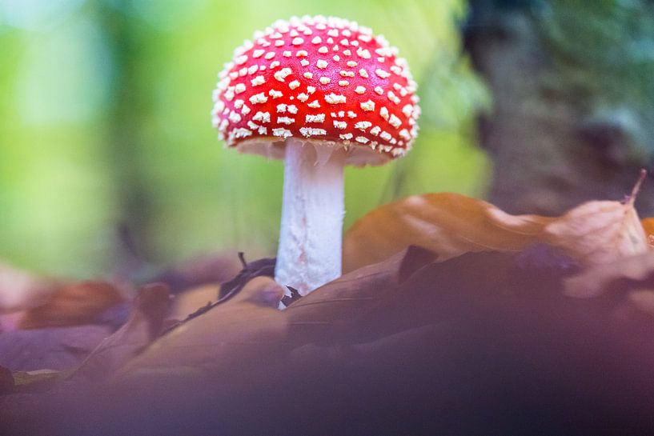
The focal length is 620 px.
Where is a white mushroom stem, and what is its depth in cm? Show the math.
Pixel: (311, 216)
Opposite edges: (305, 294), (316, 144)
Span in pixels = sqrt((316 - 305)^2 + (294 - 144)^2) = 150 px
True span: about 6.4 cm
Depth = focal length * true span / span in pixels = 620 * 6.4 / 150 = 26.5 cm
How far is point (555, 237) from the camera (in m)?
0.20
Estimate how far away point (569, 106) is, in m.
0.33
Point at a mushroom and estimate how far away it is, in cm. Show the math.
Pixel: (315, 126)
Opposite edges: (308, 292), (320, 16)
Span in pixels = sqrt((320 - 308)^2 + (292 - 16)^2) = 276 px
True span: about 10.6 cm
Depth = focal length * true span / span in pixels = 620 * 10.6 / 276 = 23.8 cm
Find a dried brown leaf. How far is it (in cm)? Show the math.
Pixel: (438, 230)
Opposite edges: (345, 236), (551, 220)
Span in pixels = sqrt((551 - 345)^2 + (236 - 220)^2) = 207 px
True span: about 7.8 cm
Depth = focal length * true span / span in pixels = 620 * 7.8 / 207 = 23.4 cm
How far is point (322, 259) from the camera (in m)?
0.26
